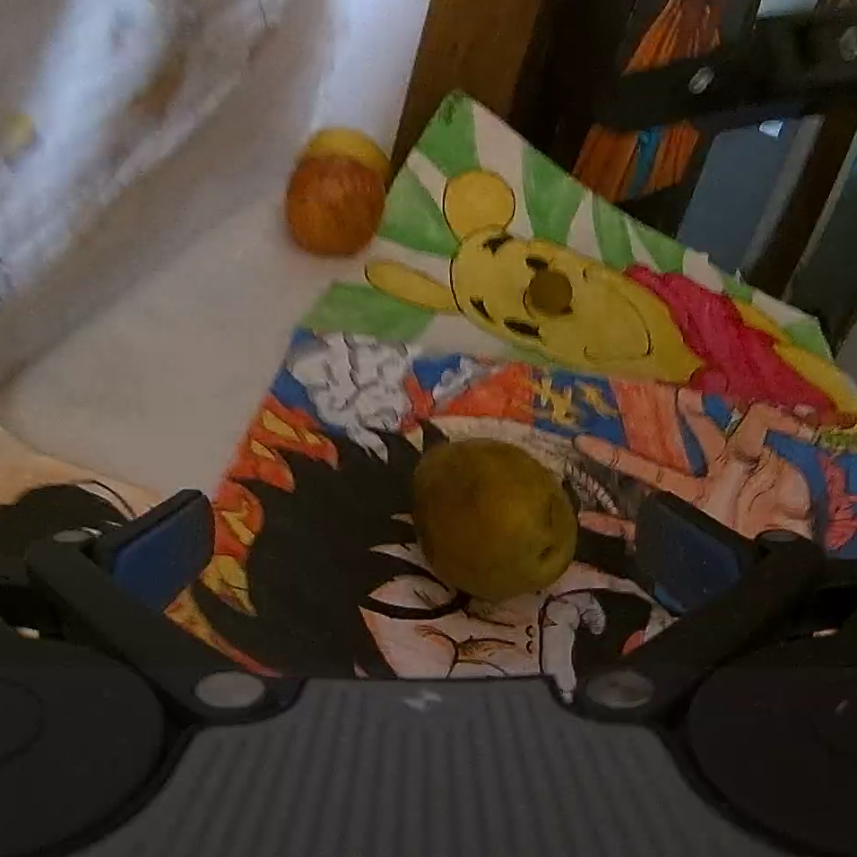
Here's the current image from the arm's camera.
Query: Suppose the image is mirrored top-to-bottom; is the cartoon poster then positioned higher in it than the yellow bear drawing? Return JSON.
Result: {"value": "yes"}
Query: If the camera's far clipping plane were pulled steadily inward, which of the cartoon poster or the yellow fruit at (344,149) would get clipped first? Return JSON.
Result: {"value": "the yellow fruit"}
Query: If the cartoon poster were slid straight up to the top edge of the photo, would it still be in the right half? Return JSON.
Result: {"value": "yes"}
Query: If the reddish apple is handed over to where the yellow bear drawing sits, which way does it travel in the image, right or left? Return JSON.
Result: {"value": "right"}
Query: If the gripper traveled in a straight line from the camera to each object, which trip would be shorter, the cartoon poster or the yellow bear drawing? Return JSON.
Result: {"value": "the cartoon poster"}
Query: If I tell a helper to swap the yellow bear drawing with the reddish apple, in which direction would they carry the reddish apple across the image, right or left? Return JSON.
Result: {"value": "right"}
